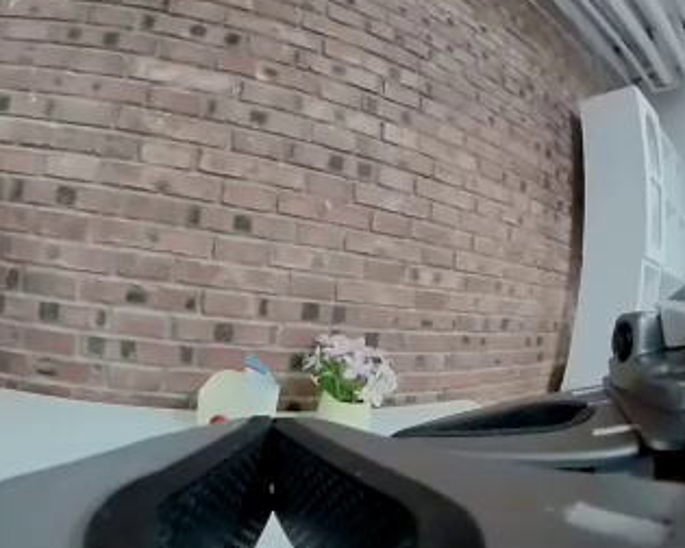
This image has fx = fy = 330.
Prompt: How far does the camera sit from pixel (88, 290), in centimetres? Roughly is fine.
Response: Pixel (88, 290) sits about 49 cm away.

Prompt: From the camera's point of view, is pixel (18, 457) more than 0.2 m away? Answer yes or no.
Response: Yes

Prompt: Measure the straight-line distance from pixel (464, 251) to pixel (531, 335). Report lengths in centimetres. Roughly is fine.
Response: 50 cm or so.

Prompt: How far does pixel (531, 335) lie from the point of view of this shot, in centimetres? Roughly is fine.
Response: Depth: 116 cm.

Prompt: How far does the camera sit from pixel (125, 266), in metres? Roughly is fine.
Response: Around 0.52 m.

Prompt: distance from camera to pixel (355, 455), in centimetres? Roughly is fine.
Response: Around 8 cm.

